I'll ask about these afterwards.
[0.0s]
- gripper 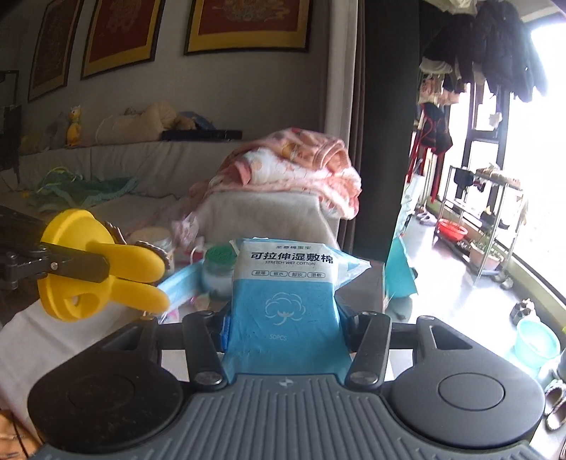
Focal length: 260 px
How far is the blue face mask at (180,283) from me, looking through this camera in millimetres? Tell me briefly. Somewhere near 358 mm.
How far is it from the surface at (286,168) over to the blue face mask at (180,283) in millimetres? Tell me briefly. 343 mm
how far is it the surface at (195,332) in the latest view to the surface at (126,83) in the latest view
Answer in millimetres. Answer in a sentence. That's roughly 1801 mm.
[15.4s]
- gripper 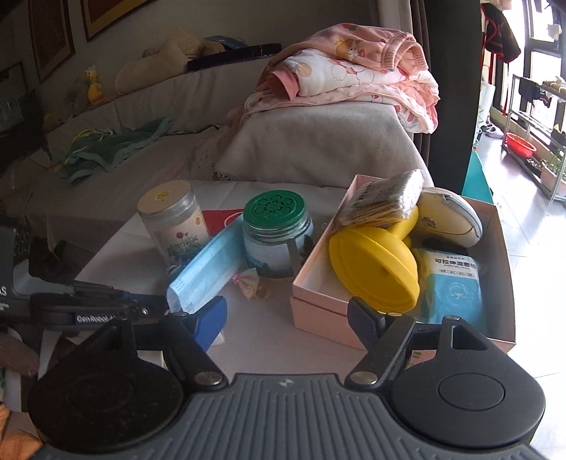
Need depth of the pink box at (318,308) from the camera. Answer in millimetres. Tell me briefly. Approximately 209 mm.
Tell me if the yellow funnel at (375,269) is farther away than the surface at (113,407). yes
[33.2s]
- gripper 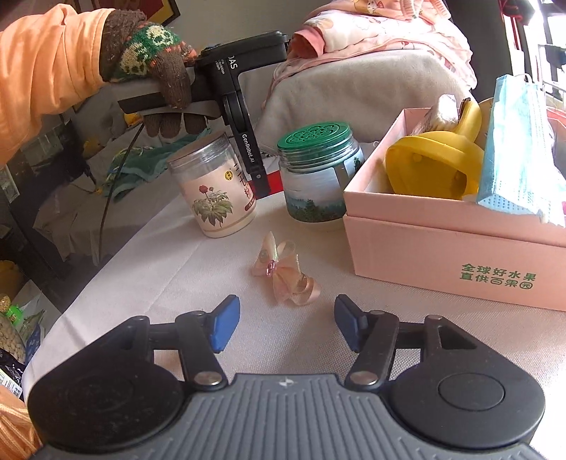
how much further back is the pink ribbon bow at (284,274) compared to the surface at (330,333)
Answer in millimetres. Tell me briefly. Estimated 34 mm.
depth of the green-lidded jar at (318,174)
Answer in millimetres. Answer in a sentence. The depth is 199 mm.
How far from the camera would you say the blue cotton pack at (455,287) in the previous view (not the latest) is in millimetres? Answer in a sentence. That's 206 mm.
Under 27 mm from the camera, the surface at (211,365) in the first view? no
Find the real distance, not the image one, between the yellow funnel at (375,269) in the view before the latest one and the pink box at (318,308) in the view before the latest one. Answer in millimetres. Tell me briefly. approx 59 mm
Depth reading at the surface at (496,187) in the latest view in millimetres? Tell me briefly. 90 mm or so.
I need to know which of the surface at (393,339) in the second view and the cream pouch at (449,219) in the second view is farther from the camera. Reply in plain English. The cream pouch at (449,219) in the second view, I'd say.
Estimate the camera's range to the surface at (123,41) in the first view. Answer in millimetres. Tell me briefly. Close to 1094 mm.
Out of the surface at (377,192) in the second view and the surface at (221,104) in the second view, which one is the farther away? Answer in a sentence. The surface at (221,104) in the second view is the farther one.
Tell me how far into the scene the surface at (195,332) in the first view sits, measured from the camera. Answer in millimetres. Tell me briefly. Roughly 81 mm.
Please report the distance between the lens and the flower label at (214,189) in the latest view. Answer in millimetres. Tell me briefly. Approximately 255 mm.
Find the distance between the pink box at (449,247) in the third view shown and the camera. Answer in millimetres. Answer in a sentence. I'd estimate 123 mm.
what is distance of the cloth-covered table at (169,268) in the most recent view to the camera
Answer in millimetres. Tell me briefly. Looks like 274 mm.
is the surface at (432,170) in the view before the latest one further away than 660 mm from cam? yes
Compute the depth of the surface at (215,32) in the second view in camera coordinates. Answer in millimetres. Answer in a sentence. It's 953 mm away.
